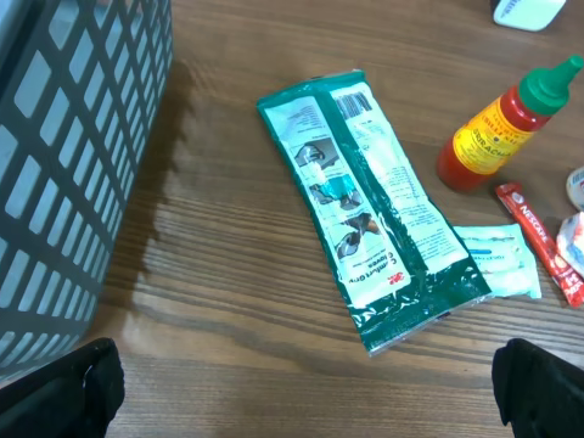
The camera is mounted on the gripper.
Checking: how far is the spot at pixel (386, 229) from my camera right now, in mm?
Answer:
390 mm
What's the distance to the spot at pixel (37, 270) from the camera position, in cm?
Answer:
22.4 cm
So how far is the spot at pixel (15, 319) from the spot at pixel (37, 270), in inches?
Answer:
1.1 in
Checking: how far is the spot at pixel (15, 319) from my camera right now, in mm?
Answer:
214 mm
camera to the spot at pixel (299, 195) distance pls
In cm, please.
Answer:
42.1 cm
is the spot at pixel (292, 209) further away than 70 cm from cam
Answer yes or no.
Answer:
no
